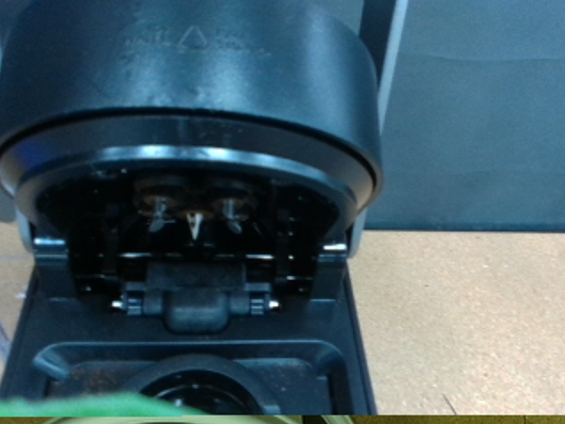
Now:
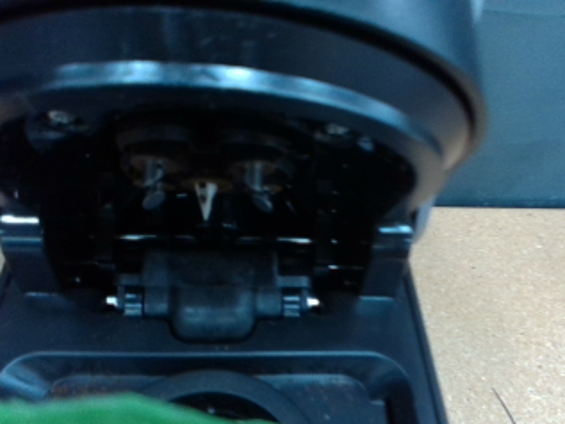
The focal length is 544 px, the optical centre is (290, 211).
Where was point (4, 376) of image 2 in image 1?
[38, 359]
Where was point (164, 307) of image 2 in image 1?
[159, 308]
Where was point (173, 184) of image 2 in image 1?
[171, 214]
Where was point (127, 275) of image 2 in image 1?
[131, 282]
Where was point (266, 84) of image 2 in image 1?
[237, 157]
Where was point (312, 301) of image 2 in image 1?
[273, 303]
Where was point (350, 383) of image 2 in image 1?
[301, 364]
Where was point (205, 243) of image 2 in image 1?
[190, 258]
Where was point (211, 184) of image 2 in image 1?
[198, 214]
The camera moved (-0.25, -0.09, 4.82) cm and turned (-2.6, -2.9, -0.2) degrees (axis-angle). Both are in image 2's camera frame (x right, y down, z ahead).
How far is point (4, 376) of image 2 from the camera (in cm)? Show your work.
In image 1: (38, 359)
Lens distortion: small
Without the rotation = (38, 359) rotated by (2.6, 2.9, 0.2) degrees = (73, 329)
Shift in x = 73 - 4 = 69 px
Pixels from centre = 73 - 290 = -217 px
Depth = (focal length * move right - pixels from centre * move ahead) / shift = (544 * (-0.25) - (-217) * 4.82) / 69 = (-136 - (-1045.94)) / 69 = 909.94 / 69 = 13.2 cm
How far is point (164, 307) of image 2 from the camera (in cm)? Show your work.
In image 1: (159, 308)
Lens distortion: small
Without the rotation = (159, 308) rotated by (2.6, 2.9, 0.2) degrees = (188, 281)
Shift in y = 281 - 307 = -26 px
Pixels from centre = 281 - 211 = 70 px
Depth = (focal length * move down - pixels from centre * move ahead) / shift = (544 * (-0.09) - 70 * 4.82) / (-26) = (-48.96 - 337.4) / (-26) = -386.36 / (-26) = 14.9 cm
